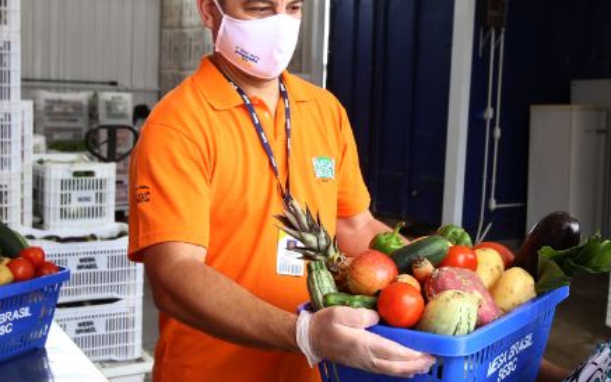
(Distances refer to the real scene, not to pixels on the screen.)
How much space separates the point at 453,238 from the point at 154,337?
434 centimetres

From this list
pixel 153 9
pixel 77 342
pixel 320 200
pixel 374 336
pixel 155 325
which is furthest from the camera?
pixel 153 9

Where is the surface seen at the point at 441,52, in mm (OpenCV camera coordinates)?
(1524, -1552, 9175)

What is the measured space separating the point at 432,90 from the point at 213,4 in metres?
7.56

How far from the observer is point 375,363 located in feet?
4.45

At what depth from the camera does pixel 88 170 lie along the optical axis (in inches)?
196

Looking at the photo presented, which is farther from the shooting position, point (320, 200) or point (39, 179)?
point (39, 179)

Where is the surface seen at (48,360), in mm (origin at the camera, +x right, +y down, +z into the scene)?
(-709, 467, 2251)

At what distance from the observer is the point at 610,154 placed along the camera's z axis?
8723mm

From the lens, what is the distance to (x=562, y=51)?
9.27 m

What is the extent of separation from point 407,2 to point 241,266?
26.7 ft

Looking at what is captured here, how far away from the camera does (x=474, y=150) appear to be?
29.0 feet

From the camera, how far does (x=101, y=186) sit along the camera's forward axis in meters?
5.02

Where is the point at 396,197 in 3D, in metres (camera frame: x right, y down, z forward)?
(1.12, 0.09, 9.98)

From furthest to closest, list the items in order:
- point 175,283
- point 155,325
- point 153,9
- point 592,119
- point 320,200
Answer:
point 153,9
point 592,119
point 155,325
point 320,200
point 175,283

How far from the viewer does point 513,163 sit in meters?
9.16

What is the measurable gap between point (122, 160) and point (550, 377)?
770 centimetres

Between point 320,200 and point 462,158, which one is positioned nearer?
point 320,200

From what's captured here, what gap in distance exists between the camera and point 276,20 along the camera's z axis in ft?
6.47

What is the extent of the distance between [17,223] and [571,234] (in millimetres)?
3801

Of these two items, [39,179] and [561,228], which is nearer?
[561,228]

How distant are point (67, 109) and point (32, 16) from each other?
1.60 metres

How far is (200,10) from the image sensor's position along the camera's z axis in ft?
6.74
